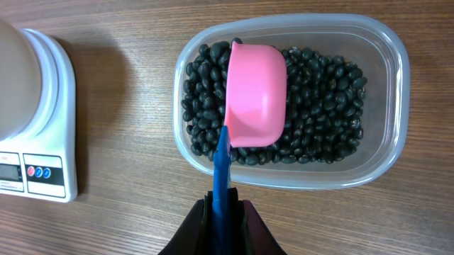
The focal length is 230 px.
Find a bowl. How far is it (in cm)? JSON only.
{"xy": [350, 35], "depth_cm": 15.5}
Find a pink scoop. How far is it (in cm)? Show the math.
Pixel: (254, 120)
Edges: (226, 94), (285, 97)
Span in pixels = √((285 - 226)² + (97 - 94)²) = 59 px
Physical span ≈ 3.7 cm
Distance = focal length · physical span / span in pixels = 230 · 3.7 / 59 = 14.4 cm
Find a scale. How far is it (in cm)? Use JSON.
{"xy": [37, 152], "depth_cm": 29.0}
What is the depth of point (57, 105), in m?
0.28
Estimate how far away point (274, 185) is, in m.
0.17
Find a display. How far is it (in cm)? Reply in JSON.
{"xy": [10, 174], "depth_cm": 30.9}
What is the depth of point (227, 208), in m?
0.08
